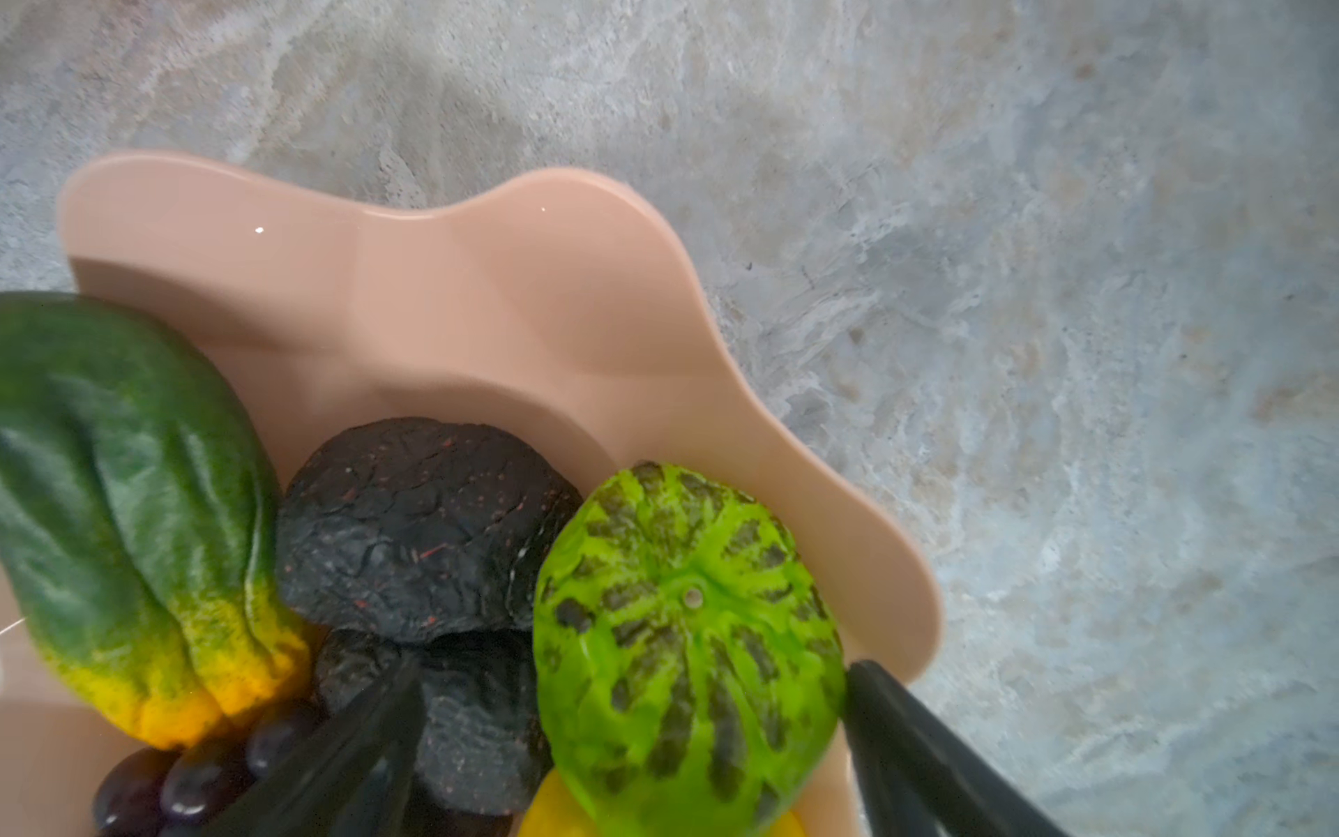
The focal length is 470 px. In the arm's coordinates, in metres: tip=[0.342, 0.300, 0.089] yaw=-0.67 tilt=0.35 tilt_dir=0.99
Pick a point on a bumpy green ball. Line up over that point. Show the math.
Bumpy green ball: at (690, 644)
Going straight down, the gripper lands at: (643, 686)
Gap right in the picture ≈ 0.008 m
Gap up in the picture ≈ 0.017 m
Picture right, in the arm's axes = (cos(yaw), sin(yaw)) = (cos(-0.67), sin(-0.67)) = (0.784, -0.621)
Picture up, in the arm's axes = (-sin(yaw), cos(yaw)) = (0.621, 0.784)
Move = gap right × picture right + gap up × picture up = 0.008 × (0.784, -0.621) + 0.017 × (0.621, 0.784) = (0.017, 0.008) m
New position = tip + move = (0.342, 0.300) + (0.017, 0.008) = (0.359, 0.308) m
Length of the move = √(0.017² + 0.008²) = 0.019 m
Already lined up (within 0.02 m)? 0.019 < 0.02, so yes
